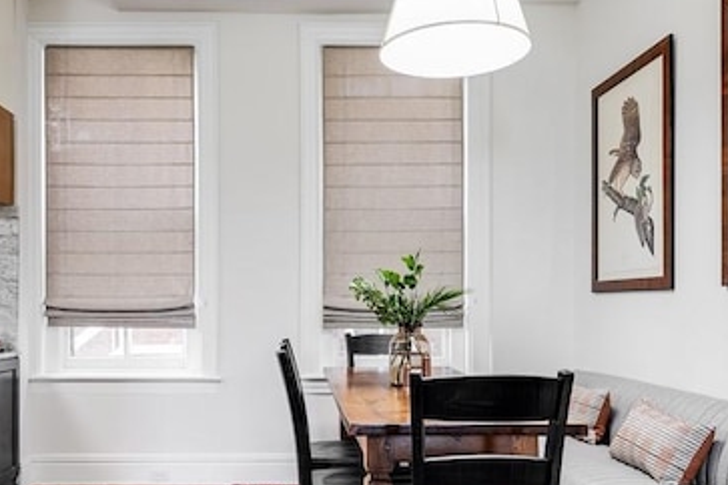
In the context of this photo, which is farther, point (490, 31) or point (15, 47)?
point (15, 47)

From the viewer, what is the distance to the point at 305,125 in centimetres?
453

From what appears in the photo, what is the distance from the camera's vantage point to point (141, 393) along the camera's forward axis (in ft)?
14.3

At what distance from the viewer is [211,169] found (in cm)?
448

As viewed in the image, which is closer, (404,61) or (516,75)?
(404,61)

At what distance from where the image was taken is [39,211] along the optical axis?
4357 millimetres

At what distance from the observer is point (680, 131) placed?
11.2 ft

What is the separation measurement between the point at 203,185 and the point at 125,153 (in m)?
0.51

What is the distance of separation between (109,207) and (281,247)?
1.06m

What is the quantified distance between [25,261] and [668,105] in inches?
138

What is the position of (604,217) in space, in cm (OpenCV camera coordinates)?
(128, -13, 417)

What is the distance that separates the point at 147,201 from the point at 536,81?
2.43 metres

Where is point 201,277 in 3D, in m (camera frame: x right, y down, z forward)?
(-0.98, 0.21, 4.43)

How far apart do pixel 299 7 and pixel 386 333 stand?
1981mm

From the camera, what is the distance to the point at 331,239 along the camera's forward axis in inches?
178

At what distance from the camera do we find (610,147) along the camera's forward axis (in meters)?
4.12

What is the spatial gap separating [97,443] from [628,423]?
2991 mm

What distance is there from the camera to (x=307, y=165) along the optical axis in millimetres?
4522

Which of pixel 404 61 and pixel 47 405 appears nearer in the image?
pixel 404 61

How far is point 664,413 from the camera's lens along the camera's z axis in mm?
2938

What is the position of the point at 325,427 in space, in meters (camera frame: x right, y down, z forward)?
(-0.23, 1.12, 4.47)
